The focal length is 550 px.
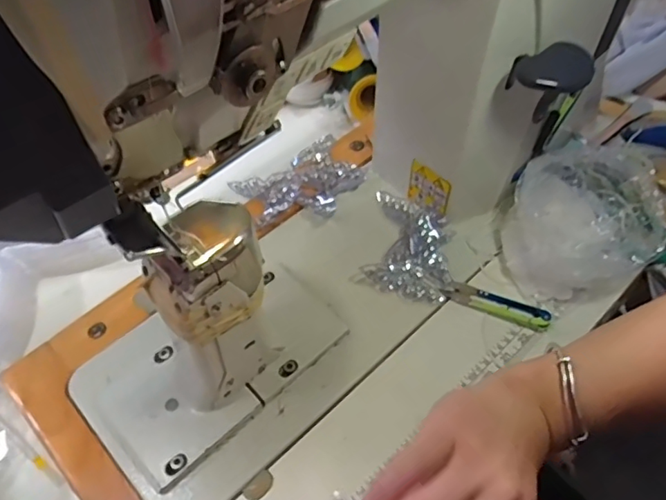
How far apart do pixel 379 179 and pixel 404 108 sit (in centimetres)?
11.6

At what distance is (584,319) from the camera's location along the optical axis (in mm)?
496

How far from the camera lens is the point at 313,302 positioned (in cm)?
51.8

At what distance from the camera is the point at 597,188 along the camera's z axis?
0.537 m

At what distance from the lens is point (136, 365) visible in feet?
1.571

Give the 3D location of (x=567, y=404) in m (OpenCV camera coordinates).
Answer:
(0.131, 0.086, 0.303)

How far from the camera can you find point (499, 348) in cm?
48.1

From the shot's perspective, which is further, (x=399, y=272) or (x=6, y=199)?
(x=399, y=272)

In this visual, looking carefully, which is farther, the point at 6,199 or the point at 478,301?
the point at 478,301

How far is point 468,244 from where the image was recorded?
0.561m

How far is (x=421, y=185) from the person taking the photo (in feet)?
1.838

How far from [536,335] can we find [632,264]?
0.106 m

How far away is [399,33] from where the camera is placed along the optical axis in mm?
447

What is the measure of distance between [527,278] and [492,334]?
0.215 ft

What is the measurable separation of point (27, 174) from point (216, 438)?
299 mm

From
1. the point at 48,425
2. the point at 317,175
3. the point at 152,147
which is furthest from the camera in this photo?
the point at 317,175

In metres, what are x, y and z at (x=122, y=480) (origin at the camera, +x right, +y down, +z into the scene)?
(-0.162, 0.178, 0.431)

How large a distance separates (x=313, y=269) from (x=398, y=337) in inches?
4.28

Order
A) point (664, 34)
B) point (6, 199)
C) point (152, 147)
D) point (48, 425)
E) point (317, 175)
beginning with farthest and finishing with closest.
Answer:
point (664, 34), point (317, 175), point (48, 425), point (152, 147), point (6, 199)

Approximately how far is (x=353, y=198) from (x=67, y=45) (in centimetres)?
42.1

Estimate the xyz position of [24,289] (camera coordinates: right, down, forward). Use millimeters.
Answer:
(-318, 41, 579)

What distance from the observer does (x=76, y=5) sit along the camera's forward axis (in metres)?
0.175

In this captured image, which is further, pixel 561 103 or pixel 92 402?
pixel 561 103
